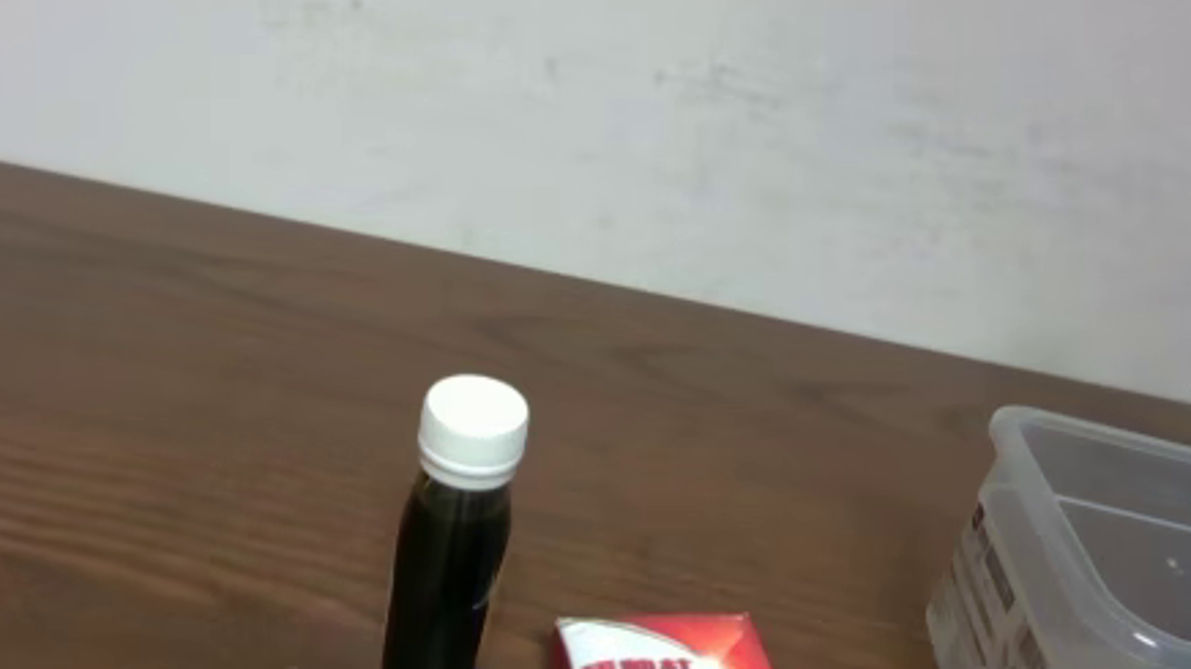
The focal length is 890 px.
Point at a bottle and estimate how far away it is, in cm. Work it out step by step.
Position in the image: (454, 536)
Edge pixels: (400, 539), (499, 558)
Size in pixels = √((499 - 400)² + (558 - 539)²) = 101 px
Actual size ≈ 2.9 cm
Depth = focal length · actual size / size in pixels = 890 · 2.9 / 101 = 25.6 cm
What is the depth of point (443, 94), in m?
0.54
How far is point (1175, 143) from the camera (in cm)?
53.5
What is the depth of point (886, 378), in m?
0.58
